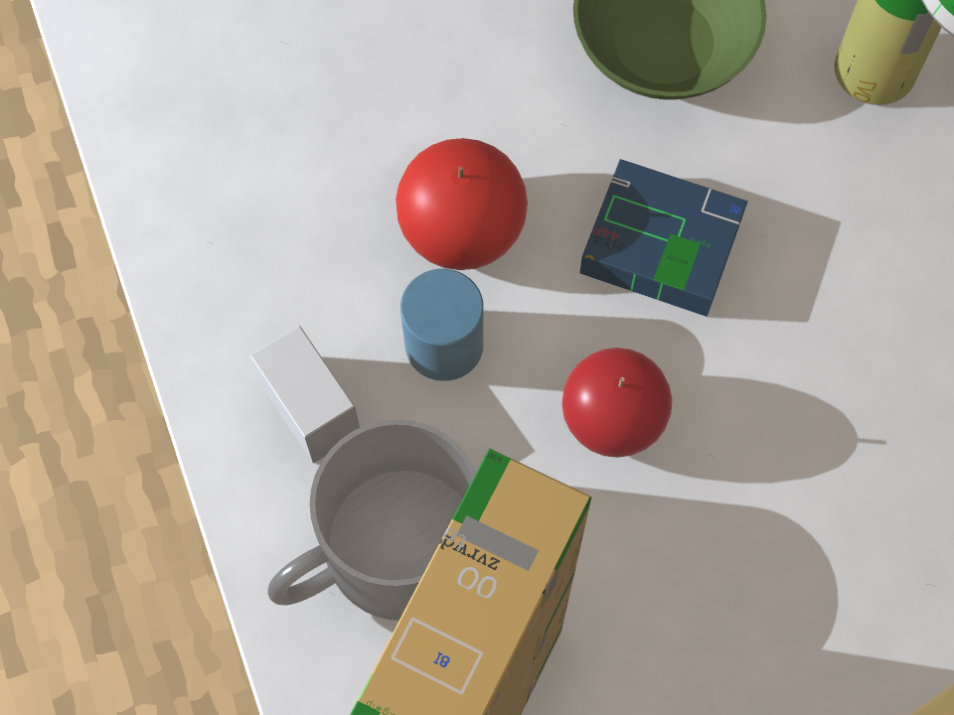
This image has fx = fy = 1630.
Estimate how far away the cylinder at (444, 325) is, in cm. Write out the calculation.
Actual span ≈ 4.6 cm
Edge pixels: (402, 325), (483, 325)
Span in pixels = 483 − 402 = 81 px
Depth = focal length × actual span ÷ span in pixels = 1630 × 4.6 ÷ 81 = 92.6 cm
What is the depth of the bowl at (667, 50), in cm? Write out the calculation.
Actual span ≈ 10.9 cm
Edge pixels: (584, 50), (757, 50)
Span in pixels = 757 − 584 = 173 px
Depth = focal length × actual span ÷ span in pixels = 1630 × 10.9 ÷ 173 = 102.7 cm
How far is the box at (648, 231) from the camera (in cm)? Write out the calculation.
Actual span ≈ 8.2 cm
Edge pixels: (598, 214), (727, 258)
Span in pixels = √((727 − 598)² + (258 − 214)²) = 136 px
Depth = focal length × actual span ÷ span in pixels = 1630 × 8.2 ÷ 136 = 98.3 cm
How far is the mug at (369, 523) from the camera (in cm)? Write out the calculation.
Actual span ≈ 10.3 cm
Edge pixels: (337, 585), (422, 423)
Span in pixels = √((422 − 337)² + (585 − 423)²) = 183 px
Depth = focal length × actual span ÷ span in pixels = 1630 × 10.3 ÷ 183 = 91.7 cm
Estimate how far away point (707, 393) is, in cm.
97.9
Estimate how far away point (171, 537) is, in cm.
167.2
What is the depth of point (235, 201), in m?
1.026
